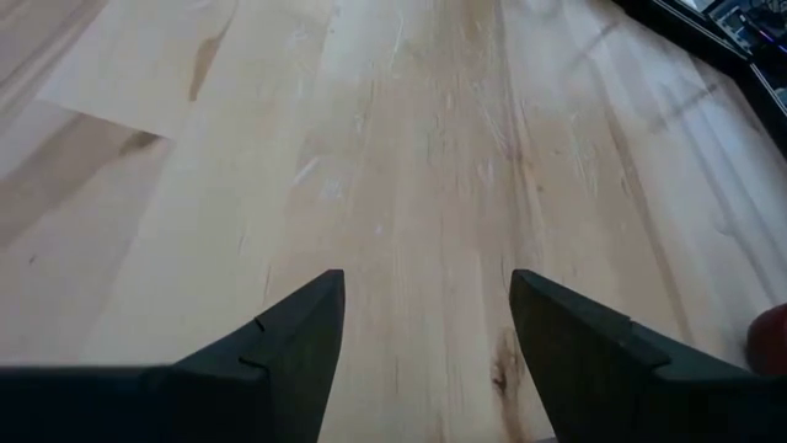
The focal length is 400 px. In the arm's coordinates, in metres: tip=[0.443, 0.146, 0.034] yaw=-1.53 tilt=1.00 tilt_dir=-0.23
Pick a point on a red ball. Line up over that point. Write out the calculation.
Red ball: pixel (766, 342)
Spot straight below the gripper: (375, 333)
Error right in the picture ≈ 0.220 m
Error up in the picture ≈ 0.019 m (measured in the arm's xy plane; from this camera angle, the point appears below the landing spot)
Picture right, in the arm's axes = (cos(yaw), sin(yaw)) = (cos(-1.53), sin(-1.53)) = (0.041, -0.999)
Picture up, in the arm's axes = (-sin(yaw), cos(yaw)) = (0.999, 0.041)
Move = error right × picture right + error up × picture up = 0.220 × (0.041, -0.999) + 0.019 × (0.999, 0.041) = (0.028, -0.219) m
New position = tip + move = (0.443, 0.146) + (0.028, -0.219) = (0.471, -0.073) m
Distance to move = √(0.028² + (-0.219)²) = 0.221 m
Lined up to begin with (within 0.02 m)? 0.221 ≥ 0.02, so no
